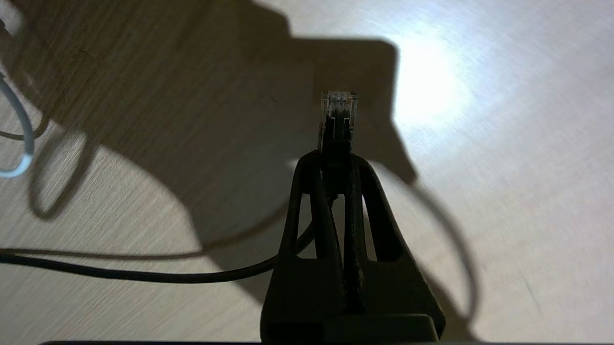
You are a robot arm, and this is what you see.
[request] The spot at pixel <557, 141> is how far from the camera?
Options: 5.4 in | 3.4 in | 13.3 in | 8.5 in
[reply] 5.4 in
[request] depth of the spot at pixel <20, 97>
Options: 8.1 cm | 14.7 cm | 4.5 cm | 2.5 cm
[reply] 14.7 cm
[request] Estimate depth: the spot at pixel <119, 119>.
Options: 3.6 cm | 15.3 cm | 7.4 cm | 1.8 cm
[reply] 15.3 cm
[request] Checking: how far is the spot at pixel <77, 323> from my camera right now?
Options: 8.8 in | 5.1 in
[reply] 8.8 in
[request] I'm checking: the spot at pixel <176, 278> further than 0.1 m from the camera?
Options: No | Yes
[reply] Yes
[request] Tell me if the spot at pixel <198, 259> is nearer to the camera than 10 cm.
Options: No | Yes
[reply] No
